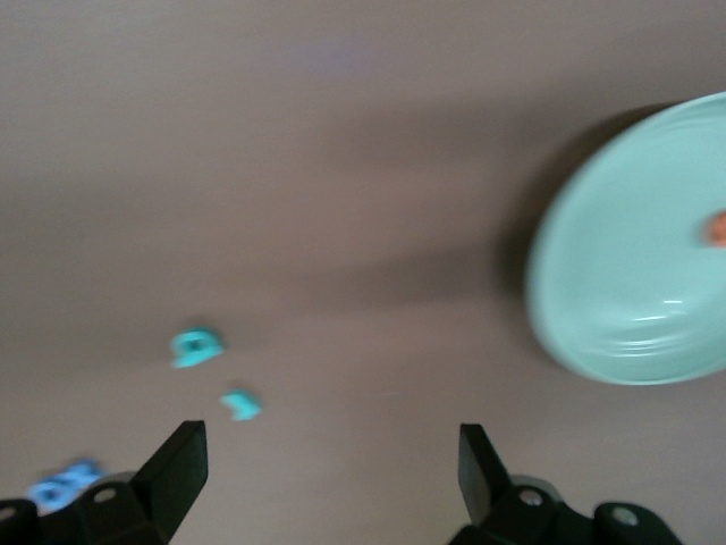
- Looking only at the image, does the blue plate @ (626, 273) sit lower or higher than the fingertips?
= higher
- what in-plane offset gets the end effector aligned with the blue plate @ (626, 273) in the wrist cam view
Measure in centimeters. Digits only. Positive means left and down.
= (-19.1, -4.5)
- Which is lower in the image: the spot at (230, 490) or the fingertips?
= the spot at (230, 490)
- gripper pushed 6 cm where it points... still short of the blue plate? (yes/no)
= yes
